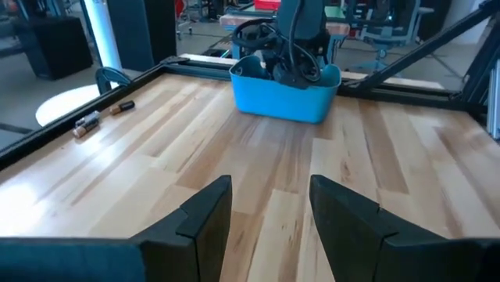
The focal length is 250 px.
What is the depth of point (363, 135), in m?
0.450
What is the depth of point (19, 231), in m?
0.268
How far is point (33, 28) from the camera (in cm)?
261.3
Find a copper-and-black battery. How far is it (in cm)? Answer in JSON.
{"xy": [126, 106], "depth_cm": 49.4}
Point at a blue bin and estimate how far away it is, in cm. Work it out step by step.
Pixel: (264, 98)
Edge pixels: (232, 83), (334, 95)
Size in pixels = √((334 - 232)² + (95 - 83)²) = 103 px
True size ≈ 18.3 cm
Distance from the camera = focal length × true size / size in pixels = 250 × 18.3 / 103 = 44.4 cm
